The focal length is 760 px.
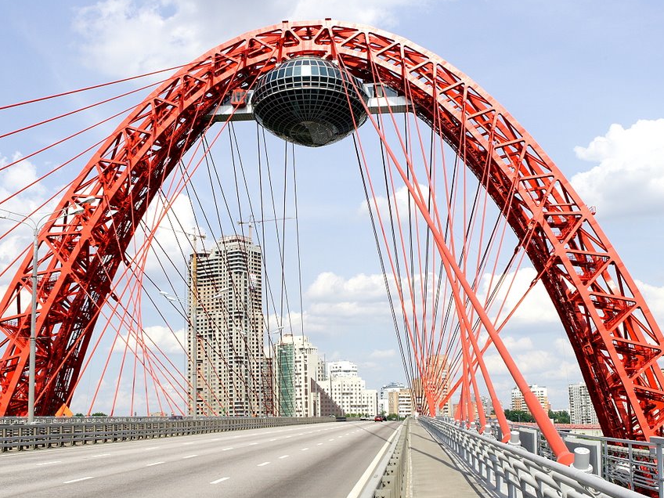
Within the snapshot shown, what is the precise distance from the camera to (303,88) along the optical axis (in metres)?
44.2

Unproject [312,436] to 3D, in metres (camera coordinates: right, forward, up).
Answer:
(-1.24, 48.56, -12.02)

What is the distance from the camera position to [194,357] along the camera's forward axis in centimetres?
4582

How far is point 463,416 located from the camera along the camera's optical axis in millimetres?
28840

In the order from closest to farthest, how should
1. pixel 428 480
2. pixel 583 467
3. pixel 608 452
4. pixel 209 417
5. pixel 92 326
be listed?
pixel 583 467 < pixel 428 480 < pixel 608 452 < pixel 92 326 < pixel 209 417

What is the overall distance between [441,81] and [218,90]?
13.5 metres

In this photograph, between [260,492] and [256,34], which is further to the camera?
[256,34]

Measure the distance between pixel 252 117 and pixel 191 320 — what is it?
50.4 ft

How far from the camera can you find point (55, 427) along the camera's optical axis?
3402 centimetres

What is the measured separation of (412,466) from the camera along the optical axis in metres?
23.6

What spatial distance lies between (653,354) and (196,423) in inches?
1205

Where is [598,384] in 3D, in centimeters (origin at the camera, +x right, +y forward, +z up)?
(1384, 3973, -701)

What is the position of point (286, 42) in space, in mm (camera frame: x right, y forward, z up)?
(-2757, 46177, 12622)

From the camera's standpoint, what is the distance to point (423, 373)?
49679 millimetres

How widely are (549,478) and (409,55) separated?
124 ft

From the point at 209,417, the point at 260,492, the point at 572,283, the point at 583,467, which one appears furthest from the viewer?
the point at 209,417

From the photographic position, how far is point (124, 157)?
148 ft

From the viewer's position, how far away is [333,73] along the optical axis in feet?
148

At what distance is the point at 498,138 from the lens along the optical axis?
140 feet

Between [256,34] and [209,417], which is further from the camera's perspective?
[209,417]

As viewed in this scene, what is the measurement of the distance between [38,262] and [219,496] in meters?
31.9

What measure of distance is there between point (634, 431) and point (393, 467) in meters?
30.0
